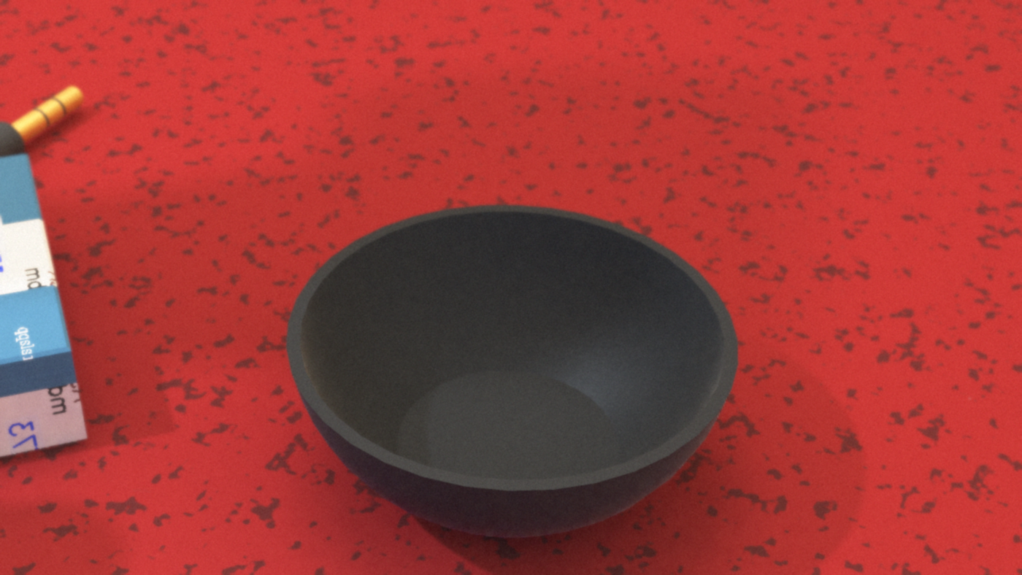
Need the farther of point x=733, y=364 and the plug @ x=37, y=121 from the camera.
plug @ x=37, y=121
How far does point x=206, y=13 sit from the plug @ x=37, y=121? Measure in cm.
9.4
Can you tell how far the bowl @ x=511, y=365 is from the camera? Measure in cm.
37.7
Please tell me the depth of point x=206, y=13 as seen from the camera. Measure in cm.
52.9
